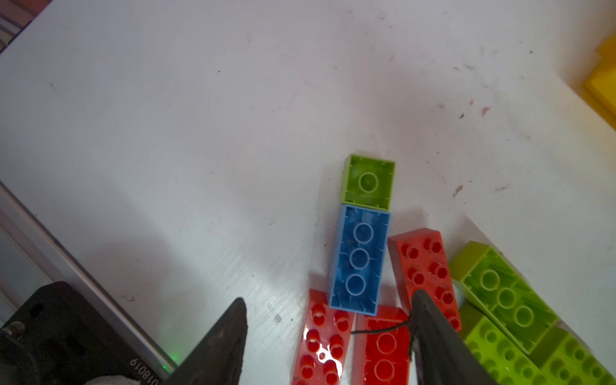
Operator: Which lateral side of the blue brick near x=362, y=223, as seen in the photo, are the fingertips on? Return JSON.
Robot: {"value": "left"}
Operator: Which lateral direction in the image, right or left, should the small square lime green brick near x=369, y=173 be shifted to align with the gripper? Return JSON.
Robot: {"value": "left"}
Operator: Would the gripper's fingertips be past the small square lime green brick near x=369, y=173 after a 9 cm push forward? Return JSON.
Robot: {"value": true}
